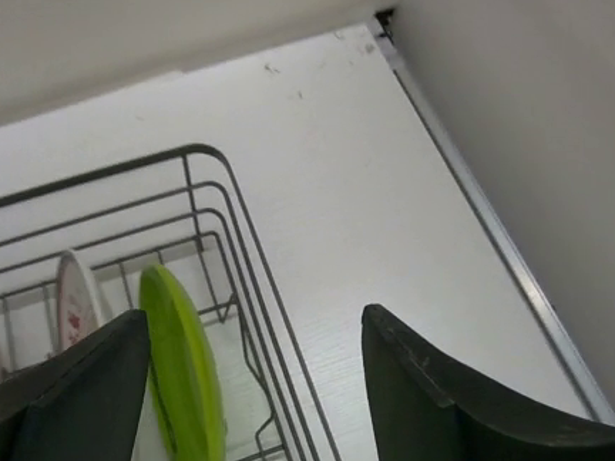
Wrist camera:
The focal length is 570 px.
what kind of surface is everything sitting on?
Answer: a plain white flat surface
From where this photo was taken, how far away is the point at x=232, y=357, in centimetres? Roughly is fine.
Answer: 42
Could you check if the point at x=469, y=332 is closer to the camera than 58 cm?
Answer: Yes
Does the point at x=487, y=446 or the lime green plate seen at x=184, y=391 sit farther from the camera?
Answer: lime green plate seen at x=184, y=391
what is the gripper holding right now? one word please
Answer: nothing
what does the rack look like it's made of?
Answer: it looks like dark metal wire.
